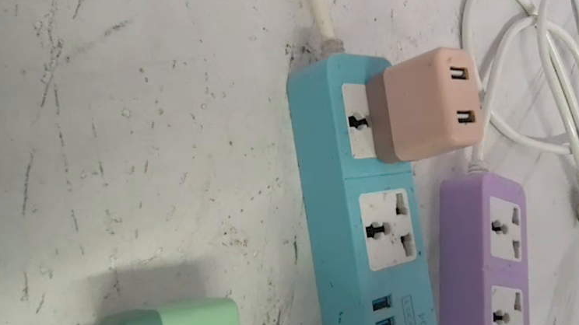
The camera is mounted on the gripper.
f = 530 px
Prompt: Point to the pink plug. If something is missing from the image, reply "null".
Response: 427,105

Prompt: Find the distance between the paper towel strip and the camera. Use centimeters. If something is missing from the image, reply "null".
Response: null

Prompt: Give a pixel on a blue power strip, and its distance along the optical axis in centimeters. If something is missing from the image, reply "null".
Response: 353,302, 24.3 centimeters

